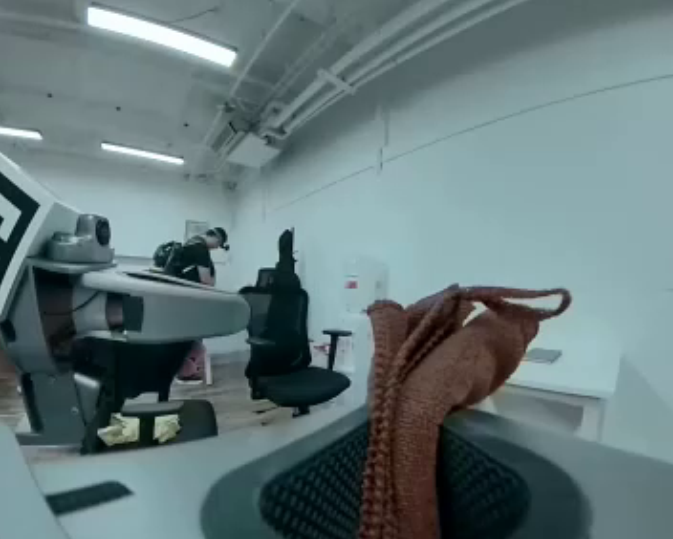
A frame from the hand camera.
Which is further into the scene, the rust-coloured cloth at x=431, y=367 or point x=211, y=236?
point x=211, y=236
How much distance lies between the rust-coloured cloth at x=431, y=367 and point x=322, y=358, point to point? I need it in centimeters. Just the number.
260
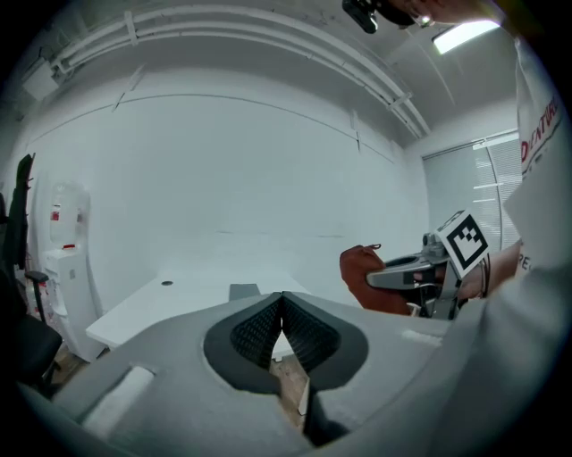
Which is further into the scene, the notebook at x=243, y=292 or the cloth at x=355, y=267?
notebook
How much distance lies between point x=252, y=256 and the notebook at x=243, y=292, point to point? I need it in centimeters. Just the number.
27
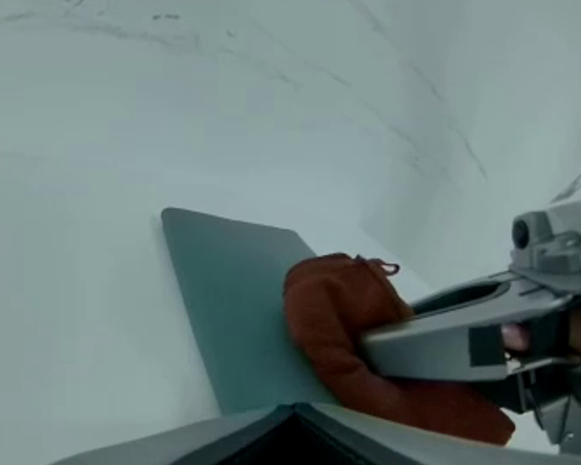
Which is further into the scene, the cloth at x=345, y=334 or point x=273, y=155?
point x=273, y=155
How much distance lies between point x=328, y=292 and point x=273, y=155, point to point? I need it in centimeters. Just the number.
28
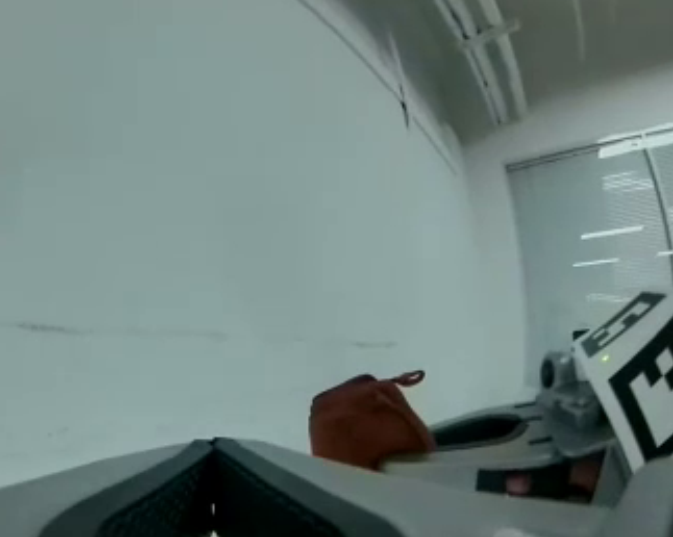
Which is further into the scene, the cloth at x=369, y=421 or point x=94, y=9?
point x=94, y=9
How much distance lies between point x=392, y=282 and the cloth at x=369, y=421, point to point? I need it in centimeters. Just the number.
87
